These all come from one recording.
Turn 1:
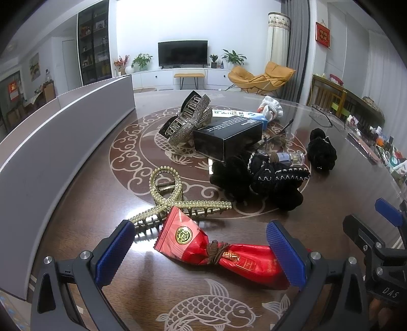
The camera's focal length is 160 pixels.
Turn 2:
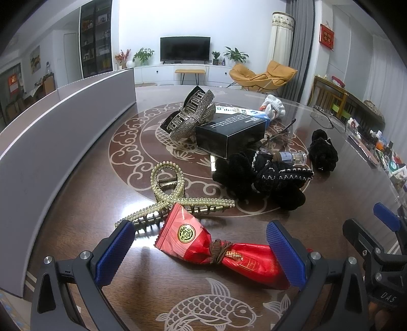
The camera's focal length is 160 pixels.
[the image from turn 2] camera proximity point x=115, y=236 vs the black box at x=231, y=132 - Point x=115, y=236
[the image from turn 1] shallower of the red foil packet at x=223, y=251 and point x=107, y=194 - The red foil packet at x=223, y=251
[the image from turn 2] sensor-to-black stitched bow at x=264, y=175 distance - 14.1 centimetres
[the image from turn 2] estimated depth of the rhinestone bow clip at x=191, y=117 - 21.1 centimetres
